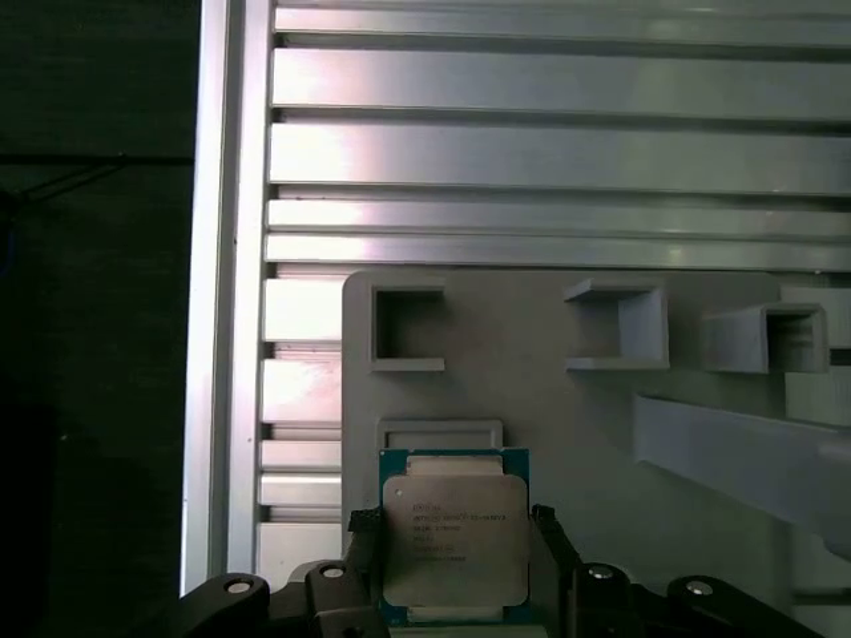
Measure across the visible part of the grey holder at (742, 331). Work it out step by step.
Physical span ≈ 2.9 cm
Edge pixels: (765, 303), (765, 372)
Apparent span = 372 - 303 = 69 px
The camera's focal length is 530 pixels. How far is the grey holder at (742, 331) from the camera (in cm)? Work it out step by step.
Depth = focal length × physical span / apparent span = 530 × 2.9 / 69 = 22.3 cm
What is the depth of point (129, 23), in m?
1.146
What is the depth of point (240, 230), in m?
0.264
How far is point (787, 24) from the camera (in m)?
0.275
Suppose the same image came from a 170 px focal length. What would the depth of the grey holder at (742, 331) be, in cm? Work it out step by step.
Depth = focal length × physical span / apparent span = 170 × 2.9 / 69 = 7.1 cm
